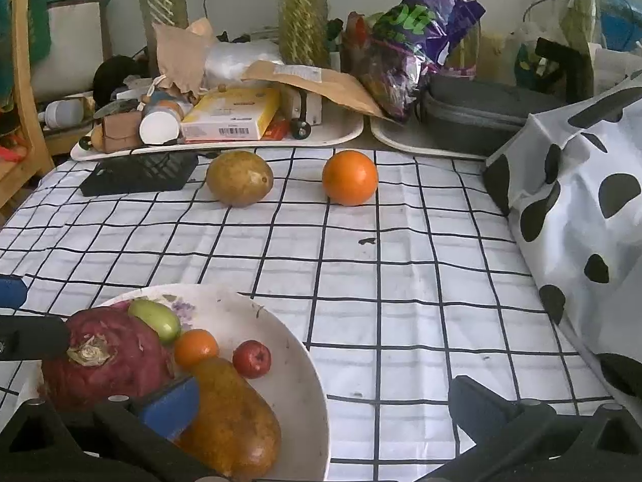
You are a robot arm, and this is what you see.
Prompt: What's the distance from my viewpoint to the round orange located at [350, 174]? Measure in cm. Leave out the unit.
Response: 32.6

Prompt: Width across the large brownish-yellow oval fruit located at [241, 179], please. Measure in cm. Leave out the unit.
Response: 5.5

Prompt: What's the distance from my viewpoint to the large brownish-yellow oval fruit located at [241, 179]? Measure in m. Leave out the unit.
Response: 0.324

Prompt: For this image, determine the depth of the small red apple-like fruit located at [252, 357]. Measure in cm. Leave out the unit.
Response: 21.3

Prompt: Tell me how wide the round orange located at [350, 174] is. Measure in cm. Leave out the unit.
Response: 5.0

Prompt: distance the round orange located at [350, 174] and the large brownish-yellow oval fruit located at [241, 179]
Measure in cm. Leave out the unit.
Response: 9.7

